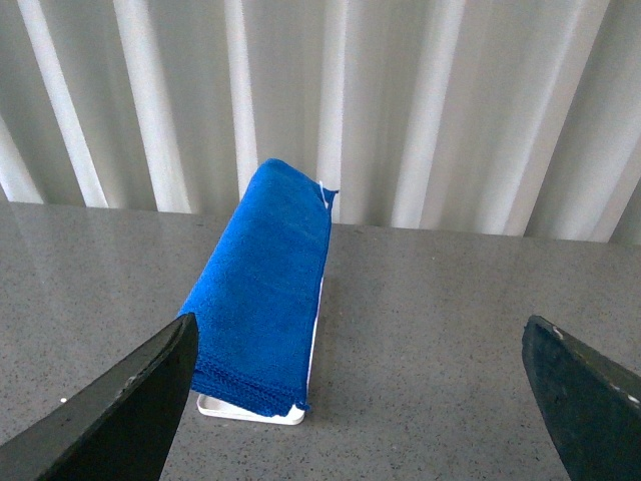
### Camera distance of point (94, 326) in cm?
Approx. 48.0 centimeters.

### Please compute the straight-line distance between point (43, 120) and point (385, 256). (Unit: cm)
Approx. 63.5 centimeters.

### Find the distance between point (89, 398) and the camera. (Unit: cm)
Approx. 6.9 centimeters.

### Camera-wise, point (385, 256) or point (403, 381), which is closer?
Point (403, 381).

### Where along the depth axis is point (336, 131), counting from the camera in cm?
Approx. 63.0 centimeters.

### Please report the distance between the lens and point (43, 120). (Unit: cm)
Approx. 69.2 centimeters.

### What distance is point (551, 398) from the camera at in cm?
Approx. 8.9 centimeters.

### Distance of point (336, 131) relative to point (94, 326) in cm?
Approx. 43.4 centimeters.

